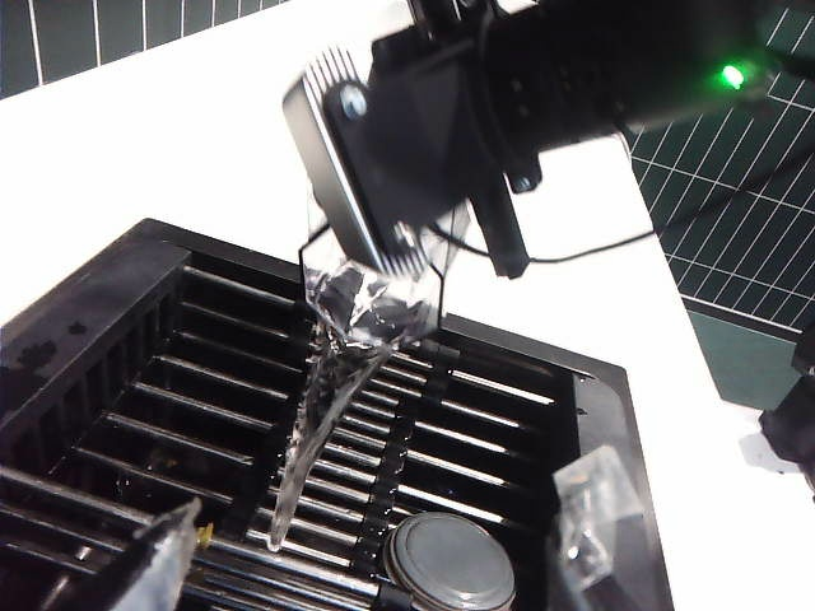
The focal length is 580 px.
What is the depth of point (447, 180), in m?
0.211
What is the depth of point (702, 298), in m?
2.106
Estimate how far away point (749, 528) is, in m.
0.374
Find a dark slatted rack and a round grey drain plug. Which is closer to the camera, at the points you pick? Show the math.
Dark slatted rack: at (484, 420), depth ~ 44.7 cm
Round grey drain plug: at (447, 560), depth ~ 34.2 cm
Depths: 34.2 < 44.7
Answer: round grey drain plug
